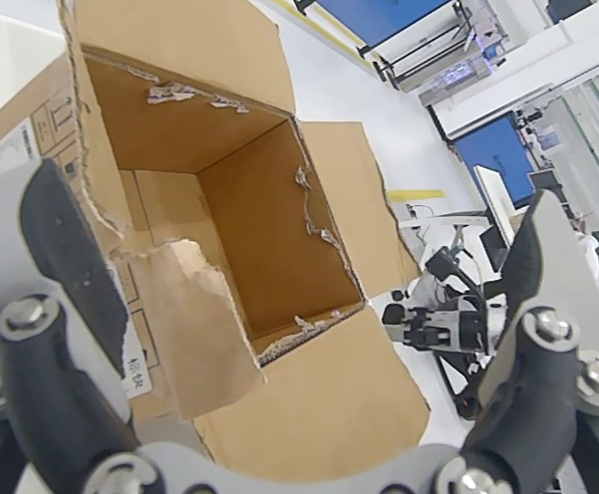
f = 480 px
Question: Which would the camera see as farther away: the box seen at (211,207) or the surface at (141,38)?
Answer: the box seen at (211,207)

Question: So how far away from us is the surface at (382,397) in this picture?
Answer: approximately 464mm

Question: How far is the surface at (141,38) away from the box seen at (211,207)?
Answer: approximately 298mm

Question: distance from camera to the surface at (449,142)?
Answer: approximately 6845mm

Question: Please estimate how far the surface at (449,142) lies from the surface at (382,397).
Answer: approximately 6932mm

